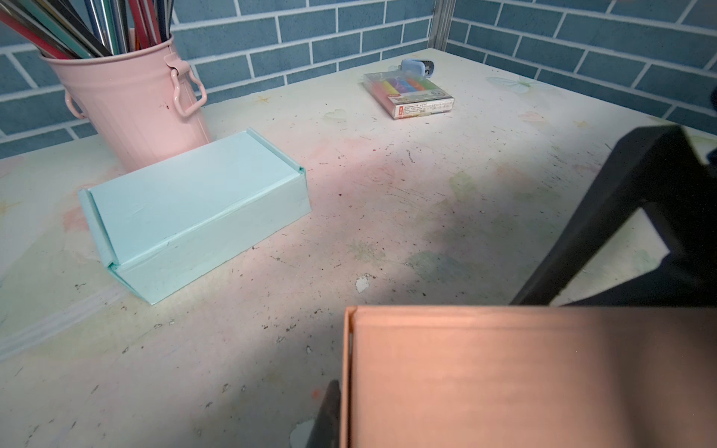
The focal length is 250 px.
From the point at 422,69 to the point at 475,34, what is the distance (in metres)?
0.281

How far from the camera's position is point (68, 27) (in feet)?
0.545

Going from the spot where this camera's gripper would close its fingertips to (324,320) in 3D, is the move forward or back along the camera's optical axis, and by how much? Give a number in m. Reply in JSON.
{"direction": "forward", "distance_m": 0.088}

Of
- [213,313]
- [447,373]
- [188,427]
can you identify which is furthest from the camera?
[213,313]

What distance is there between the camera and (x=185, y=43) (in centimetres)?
38.5

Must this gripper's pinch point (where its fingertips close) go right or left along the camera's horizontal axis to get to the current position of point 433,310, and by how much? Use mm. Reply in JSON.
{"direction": "right", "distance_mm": 25}

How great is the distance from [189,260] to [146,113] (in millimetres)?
129

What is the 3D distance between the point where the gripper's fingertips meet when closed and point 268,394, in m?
0.084

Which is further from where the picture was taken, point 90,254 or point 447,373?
point 90,254

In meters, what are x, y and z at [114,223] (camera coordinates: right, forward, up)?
(-0.173, 0.186, 0.015)

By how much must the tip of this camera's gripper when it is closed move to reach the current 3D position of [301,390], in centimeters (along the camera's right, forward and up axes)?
(-2.8, 6.1, -3.2)

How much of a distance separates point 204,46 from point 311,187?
1.066 ft

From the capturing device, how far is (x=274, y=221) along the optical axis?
229mm

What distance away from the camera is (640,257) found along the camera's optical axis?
0.220m

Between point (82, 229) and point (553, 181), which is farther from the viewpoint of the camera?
point (553, 181)

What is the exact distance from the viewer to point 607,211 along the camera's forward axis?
0.085 meters

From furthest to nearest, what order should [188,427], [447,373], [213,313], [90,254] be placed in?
[90,254] > [213,313] > [188,427] > [447,373]

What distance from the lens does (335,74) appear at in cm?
51.2

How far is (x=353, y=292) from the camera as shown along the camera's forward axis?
19.7 centimetres

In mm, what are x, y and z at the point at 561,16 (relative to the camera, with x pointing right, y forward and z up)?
(404, 479, 405)

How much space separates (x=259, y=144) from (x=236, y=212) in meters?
0.091

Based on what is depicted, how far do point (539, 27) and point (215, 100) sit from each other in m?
0.652

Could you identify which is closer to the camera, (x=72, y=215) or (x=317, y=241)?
(x=317, y=241)

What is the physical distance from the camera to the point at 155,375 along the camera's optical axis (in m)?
0.161

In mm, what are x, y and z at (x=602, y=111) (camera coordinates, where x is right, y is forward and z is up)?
(408, 404, 201)

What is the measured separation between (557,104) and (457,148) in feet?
0.806

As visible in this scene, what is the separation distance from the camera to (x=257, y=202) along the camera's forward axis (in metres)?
0.207
